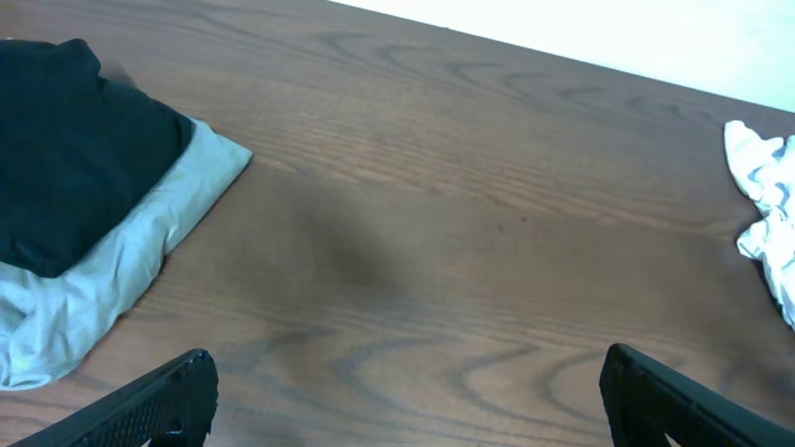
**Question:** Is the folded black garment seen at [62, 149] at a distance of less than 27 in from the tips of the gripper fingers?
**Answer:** yes

